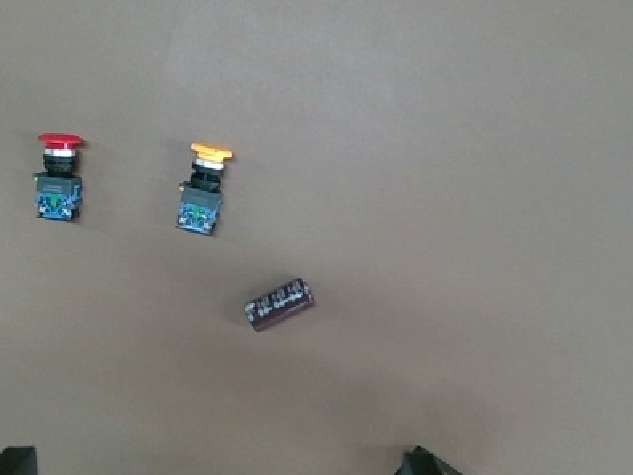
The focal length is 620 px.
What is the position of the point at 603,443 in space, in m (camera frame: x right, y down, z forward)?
(0.283, 0.204, 0.633)

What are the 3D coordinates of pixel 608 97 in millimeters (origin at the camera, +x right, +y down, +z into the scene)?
(263, -127, 582)

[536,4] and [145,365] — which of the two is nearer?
[536,4]

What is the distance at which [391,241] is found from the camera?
0.60m

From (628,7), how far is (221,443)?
559 mm

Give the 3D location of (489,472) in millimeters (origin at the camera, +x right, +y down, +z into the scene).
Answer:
(173, 236, 634)

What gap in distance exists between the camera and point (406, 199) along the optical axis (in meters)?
0.59

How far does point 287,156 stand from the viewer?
0.58m

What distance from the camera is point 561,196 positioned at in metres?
0.59

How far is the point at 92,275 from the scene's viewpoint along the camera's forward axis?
1.943 ft

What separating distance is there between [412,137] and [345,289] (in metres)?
0.16

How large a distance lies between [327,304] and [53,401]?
0.30m

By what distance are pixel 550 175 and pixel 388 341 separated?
21.6 centimetres

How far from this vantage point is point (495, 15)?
568mm

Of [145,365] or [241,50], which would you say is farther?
[145,365]

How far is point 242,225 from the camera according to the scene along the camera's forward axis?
23.20 inches

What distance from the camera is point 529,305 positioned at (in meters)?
0.61

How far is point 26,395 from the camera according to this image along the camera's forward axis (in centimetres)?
60.8

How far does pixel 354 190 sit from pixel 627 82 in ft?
0.86

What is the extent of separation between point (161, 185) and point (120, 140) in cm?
5.6
